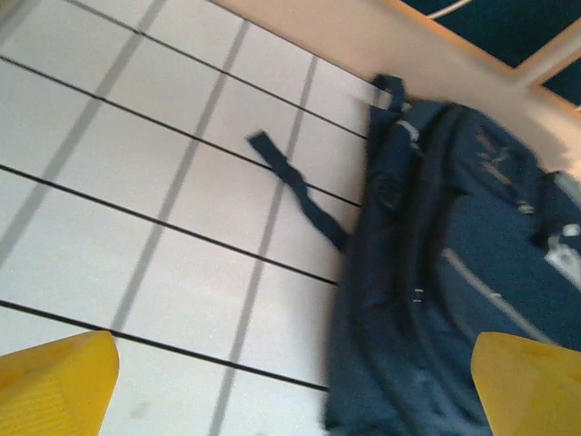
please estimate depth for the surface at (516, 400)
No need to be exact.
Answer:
8 centimeters
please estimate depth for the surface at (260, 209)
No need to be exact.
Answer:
37 centimeters
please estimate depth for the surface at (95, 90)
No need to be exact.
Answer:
35 centimeters
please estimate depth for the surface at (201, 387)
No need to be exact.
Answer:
29 centimeters
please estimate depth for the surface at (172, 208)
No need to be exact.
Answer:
34 centimeters
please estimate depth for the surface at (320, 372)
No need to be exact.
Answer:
33 centimeters
